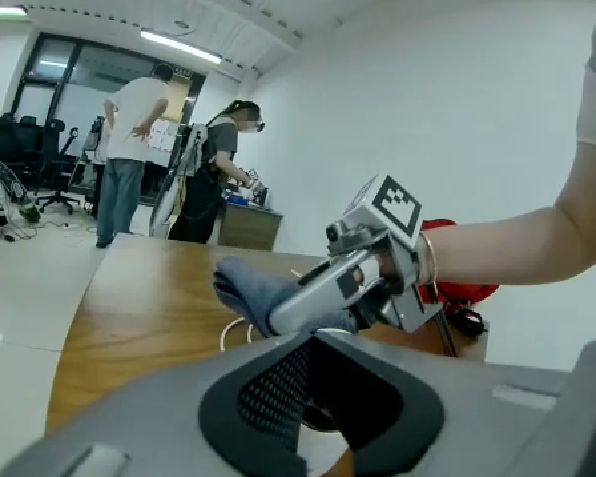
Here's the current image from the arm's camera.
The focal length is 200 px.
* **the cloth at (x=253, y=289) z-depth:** 6 in
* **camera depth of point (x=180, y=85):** 110 in
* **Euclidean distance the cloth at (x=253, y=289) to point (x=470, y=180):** 38 in
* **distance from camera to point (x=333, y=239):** 9 in
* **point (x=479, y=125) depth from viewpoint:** 25 in
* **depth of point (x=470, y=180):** 26 in
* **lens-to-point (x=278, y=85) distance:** 86 in
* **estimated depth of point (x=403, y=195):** 7 in
